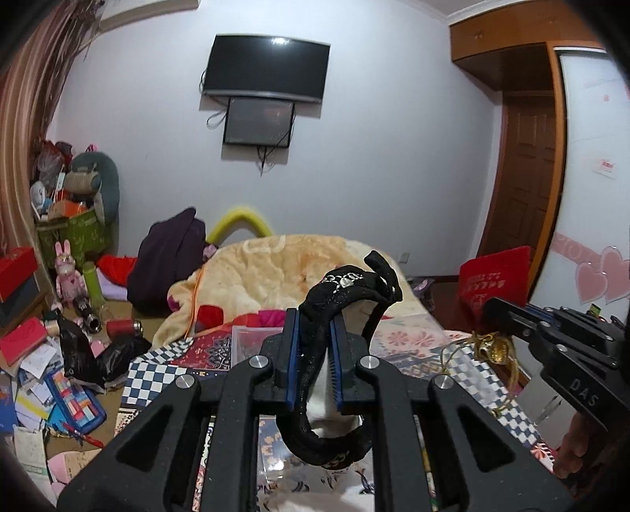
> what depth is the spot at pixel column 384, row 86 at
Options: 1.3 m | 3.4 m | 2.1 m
1.3 m
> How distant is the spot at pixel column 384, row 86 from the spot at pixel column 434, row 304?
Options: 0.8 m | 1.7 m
1.7 m
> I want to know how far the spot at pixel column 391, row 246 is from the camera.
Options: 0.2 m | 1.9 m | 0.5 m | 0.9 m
1.9 m
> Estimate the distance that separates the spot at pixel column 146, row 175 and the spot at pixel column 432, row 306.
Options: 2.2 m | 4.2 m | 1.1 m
2.2 m
